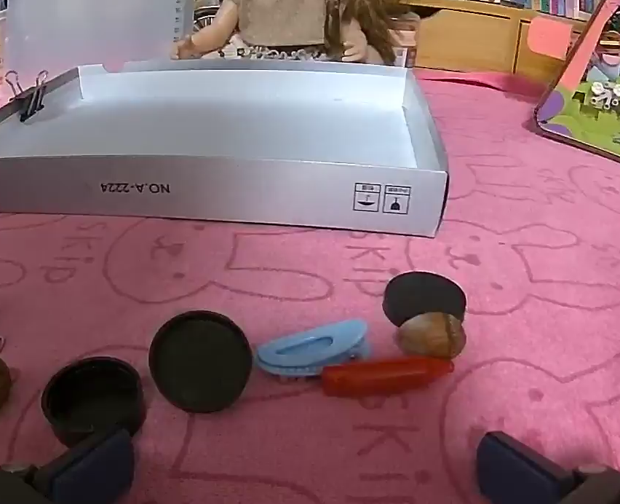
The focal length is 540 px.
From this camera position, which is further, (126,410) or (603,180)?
(603,180)

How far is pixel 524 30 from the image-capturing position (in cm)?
52.6

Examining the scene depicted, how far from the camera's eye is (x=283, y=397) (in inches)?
6.85

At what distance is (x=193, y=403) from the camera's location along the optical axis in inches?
6.44

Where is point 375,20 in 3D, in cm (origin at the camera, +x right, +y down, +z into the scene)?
(6.0, -21.9, 47.5)

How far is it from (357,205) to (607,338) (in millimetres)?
130

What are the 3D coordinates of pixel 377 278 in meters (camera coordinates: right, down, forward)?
(0.029, 0.011, 0.235)

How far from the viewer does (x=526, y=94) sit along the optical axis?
53.5 cm

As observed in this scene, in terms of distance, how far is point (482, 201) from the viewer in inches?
12.01

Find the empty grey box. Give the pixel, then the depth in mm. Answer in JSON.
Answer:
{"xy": [200, 185], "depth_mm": 258}

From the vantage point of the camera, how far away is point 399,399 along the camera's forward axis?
0.175 meters

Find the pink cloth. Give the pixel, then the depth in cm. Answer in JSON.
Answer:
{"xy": [571, 294], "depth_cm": 22.9}

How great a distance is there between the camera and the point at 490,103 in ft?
1.623

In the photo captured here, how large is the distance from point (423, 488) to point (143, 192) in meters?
0.192

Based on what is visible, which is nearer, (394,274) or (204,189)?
(394,274)

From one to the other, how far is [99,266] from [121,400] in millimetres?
90

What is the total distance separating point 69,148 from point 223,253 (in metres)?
0.185

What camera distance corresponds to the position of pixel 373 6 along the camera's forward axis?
1.547 ft

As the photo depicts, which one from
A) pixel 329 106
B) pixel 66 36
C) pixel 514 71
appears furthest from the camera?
pixel 514 71
